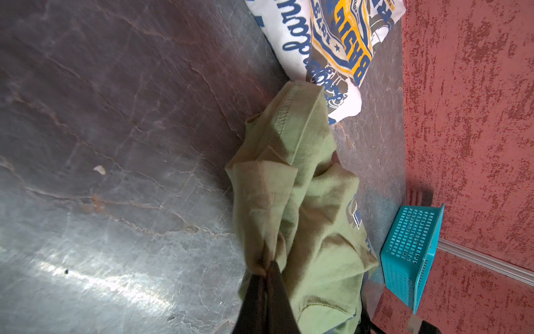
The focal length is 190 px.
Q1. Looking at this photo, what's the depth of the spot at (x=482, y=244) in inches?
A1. 26.6 in

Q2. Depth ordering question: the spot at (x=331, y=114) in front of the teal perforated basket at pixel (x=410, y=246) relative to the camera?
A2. yes

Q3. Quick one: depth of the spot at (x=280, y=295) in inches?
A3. 2.8 in

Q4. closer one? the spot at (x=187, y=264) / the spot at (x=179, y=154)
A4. the spot at (x=179, y=154)

